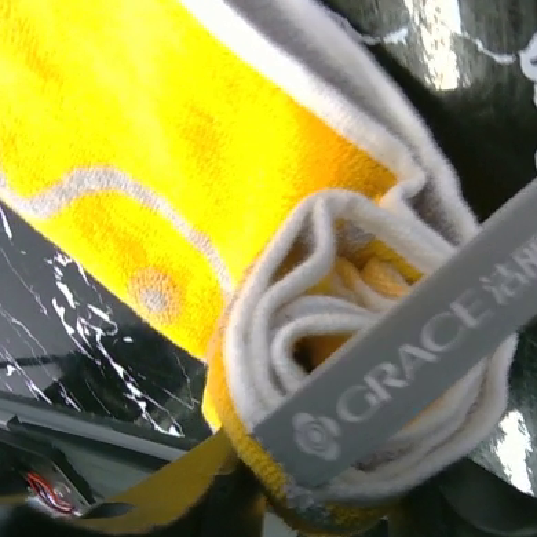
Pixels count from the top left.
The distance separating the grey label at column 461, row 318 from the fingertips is seven centimetres.
